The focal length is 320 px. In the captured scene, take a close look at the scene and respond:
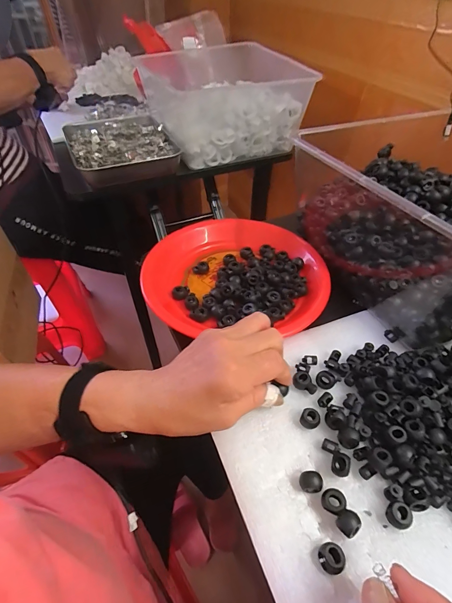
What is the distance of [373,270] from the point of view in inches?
14.36

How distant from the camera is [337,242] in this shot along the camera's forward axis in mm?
414

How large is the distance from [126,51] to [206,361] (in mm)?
1189

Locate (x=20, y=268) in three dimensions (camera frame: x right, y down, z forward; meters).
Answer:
(-0.467, -0.073, 0.736)

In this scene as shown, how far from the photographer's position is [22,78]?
644 mm

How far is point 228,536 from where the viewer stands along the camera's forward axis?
31.73 inches

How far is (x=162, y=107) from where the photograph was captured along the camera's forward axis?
80.2 centimetres

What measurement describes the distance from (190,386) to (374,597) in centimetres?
16.3

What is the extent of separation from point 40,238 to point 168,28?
617 mm

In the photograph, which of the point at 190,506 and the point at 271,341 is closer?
the point at 271,341

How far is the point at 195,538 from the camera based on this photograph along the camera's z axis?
80.3 cm

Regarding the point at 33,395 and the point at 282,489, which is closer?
the point at 282,489

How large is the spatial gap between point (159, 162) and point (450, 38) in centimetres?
61.5

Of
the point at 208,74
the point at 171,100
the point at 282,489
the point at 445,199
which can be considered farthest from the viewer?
the point at 208,74

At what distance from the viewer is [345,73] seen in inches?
38.99

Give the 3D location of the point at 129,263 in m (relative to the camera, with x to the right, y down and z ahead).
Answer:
(-0.331, -0.126, 1.110)

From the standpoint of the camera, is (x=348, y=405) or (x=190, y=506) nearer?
(x=348, y=405)

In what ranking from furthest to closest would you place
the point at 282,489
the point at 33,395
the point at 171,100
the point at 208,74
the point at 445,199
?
the point at 208,74
the point at 171,100
the point at 445,199
the point at 33,395
the point at 282,489

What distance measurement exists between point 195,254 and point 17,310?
43.4 cm

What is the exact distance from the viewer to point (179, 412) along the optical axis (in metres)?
0.24

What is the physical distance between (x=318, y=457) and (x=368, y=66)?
1.06m

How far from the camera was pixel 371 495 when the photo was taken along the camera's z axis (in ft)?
0.80

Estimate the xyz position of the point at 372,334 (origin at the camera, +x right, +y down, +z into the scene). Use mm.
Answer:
(163, 38, 356)
